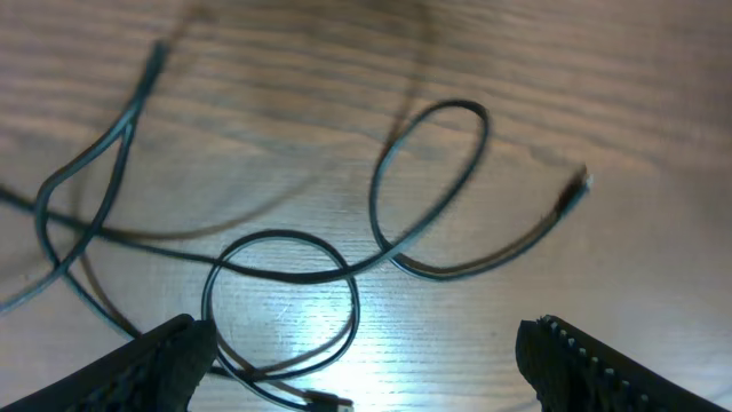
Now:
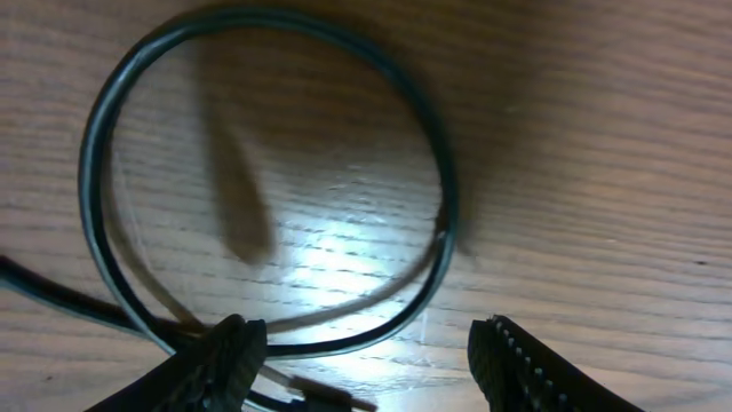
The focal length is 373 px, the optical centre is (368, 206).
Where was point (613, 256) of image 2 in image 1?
[450, 338]
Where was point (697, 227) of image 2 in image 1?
[484, 319]
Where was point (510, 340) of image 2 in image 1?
on the gripper
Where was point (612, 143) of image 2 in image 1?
[432, 291]
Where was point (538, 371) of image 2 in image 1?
on the gripper
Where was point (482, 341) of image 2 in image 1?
on the gripper
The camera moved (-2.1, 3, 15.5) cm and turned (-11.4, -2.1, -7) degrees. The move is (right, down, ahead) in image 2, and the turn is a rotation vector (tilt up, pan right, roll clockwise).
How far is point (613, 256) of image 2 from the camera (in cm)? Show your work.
In image 1: (450, 338)
Lens distortion: small
Without the rotation = (450, 338) rotated by (11.4, 2.1, 7) degrees = (448, 269)
Disparity in x = 448 - 613 = -165 px
Pixels from centre = 448 - 368 = 80 px
Depth = (focal length * move right - pixels from centre * move ahead) / disparity = (373 * (-2.1) - 80 * 15.5) / (-165) = (-783.3 - 1240) / (-165) = -2023.3 / (-165) = 12.3 cm
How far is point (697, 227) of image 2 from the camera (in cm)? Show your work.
In image 1: (484, 319)
Lens distortion: small
Without the rotation = (484, 319) rotated by (11.4, 2.1, 7) degrees = (484, 256)
Disparity in x = 484 - 697 = -213 px
Pixels from centre = 484 - 368 = 116 px
Depth = (focal length * move right - pixels from centre * move ahead) / disparity = (373 * (-2.1) - 116 * 15.5) / (-213) = (-783.3 - 1798) / (-213) = -2581.3 / (-213) = 12.1 cm
